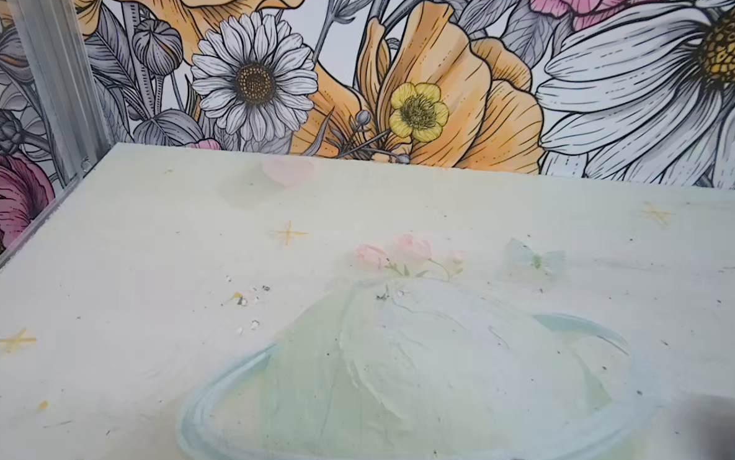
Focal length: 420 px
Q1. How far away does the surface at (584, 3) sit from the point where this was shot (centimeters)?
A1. Roughly 39.2 cm.

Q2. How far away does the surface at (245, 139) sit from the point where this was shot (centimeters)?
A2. Looks like 45.7 cm.

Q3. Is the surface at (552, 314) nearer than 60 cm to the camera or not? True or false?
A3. True

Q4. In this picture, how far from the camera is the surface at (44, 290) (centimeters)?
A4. The camera is 25.8 cm from the surface at (44, 290).

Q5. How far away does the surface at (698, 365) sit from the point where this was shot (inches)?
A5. Estimated at 11.4 in.

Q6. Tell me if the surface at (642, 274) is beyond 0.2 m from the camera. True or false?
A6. True

